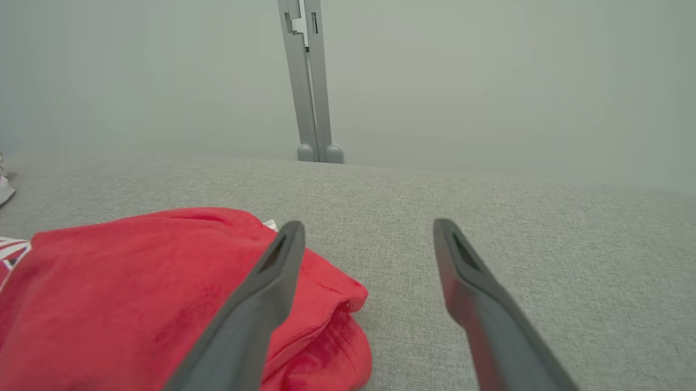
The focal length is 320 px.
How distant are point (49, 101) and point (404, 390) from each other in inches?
41.47

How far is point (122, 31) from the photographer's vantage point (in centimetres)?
66.6

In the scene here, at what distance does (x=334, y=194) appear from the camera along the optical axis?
1.087 feet

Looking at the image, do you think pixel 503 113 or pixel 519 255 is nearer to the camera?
pixel 519 255

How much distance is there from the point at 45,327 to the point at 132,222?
0.07 metres

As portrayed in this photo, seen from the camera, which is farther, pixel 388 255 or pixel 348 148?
pixel 348 148

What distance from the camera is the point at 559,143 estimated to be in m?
0.61

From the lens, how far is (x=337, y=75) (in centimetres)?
63.5

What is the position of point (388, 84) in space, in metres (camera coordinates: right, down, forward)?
(0.078, -0.213, 0.623)

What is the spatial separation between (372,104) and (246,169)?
1.125 feet

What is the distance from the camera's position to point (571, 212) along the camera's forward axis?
296mm

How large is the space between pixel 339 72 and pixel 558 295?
54.1cm

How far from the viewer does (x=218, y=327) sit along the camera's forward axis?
0.221ft

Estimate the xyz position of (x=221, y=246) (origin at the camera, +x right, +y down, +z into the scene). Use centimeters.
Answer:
(-7.3, 3.0, 18.8)

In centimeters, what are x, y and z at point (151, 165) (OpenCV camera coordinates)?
(-24.8, -3.7, 41.2)

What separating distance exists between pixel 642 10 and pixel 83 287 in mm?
750

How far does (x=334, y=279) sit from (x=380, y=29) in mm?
516

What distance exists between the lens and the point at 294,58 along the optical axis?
25.01 inches

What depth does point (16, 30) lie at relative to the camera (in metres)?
0.70

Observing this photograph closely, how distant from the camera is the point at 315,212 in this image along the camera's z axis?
306 mm

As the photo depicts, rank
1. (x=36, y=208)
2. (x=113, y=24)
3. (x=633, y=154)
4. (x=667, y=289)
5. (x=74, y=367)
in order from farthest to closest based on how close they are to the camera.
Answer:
(x=113, y=24) > (x=633, y=154) > (x=36, y=208) > (x=667, y=289) > (x=74, y=367)

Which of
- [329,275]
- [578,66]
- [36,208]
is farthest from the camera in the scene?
[578,66]

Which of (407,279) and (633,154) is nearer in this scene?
(407,279)
